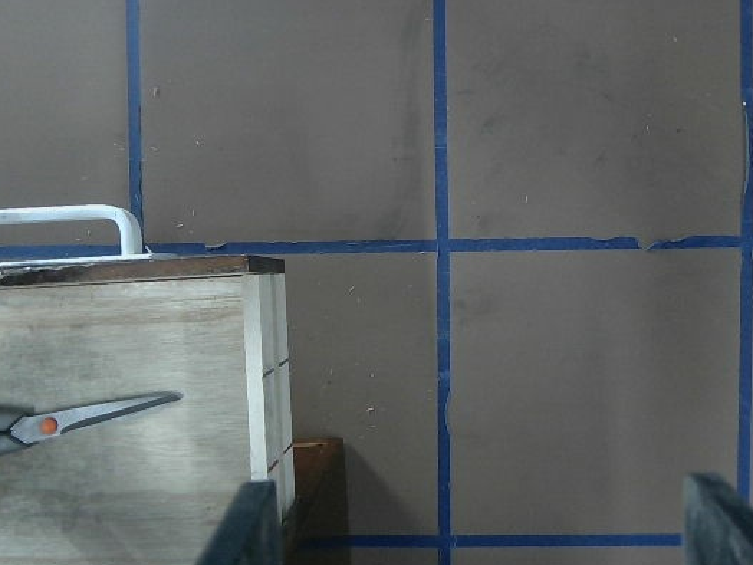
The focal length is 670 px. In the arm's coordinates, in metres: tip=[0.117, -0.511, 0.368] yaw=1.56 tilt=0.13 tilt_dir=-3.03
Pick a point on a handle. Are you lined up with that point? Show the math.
Handle: at (68, 213)
Going straight down, the gripper lands at: (454, 335)
Gap right in the picture ≈ -0.224 m
Gap up in the picture ≈ 0.091 m
Picture right, in the arm's axes = (cos(yaw), sin(yaw)) = (cos(1.56), sin(1.56)) = (0.011, 1.000)
Picture up, in the arm's axes = (-sin(yaw), cos(yaw)) = (-1.000, 0.011)
Move = gap right × picture right + gap up × picture up = -0.224 × (0.011, 1.000) + 0.091 × (-1.000, 0.011) = (-0.093, -0.223) m
Goal = tip + move = (0.117, -0.511) + (-0.093, -0.223) = (0.024, -0.734) m
Length of the move = √((-0.093)² + (-0.223)²) = 0.242 m
Lined up (within 0.02 m)? 0.242 ≥ 0.02, so no
